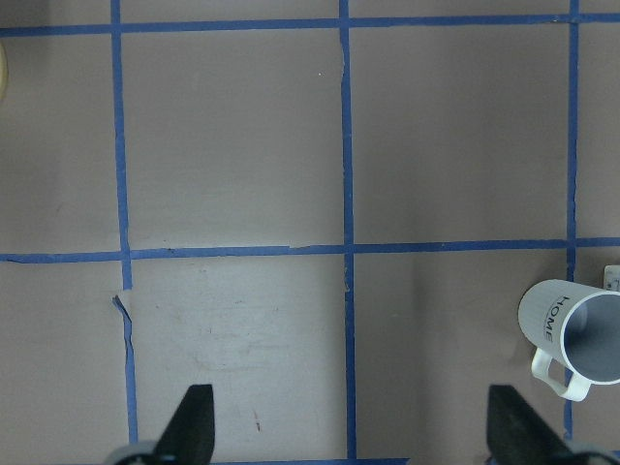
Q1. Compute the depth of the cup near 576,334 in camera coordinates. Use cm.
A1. 48.1

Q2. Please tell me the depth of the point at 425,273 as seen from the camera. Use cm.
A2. 48.4

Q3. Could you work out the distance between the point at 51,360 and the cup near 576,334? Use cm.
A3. 56.7

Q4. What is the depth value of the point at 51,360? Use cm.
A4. 48.7

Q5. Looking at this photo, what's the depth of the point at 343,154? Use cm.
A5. 47.7

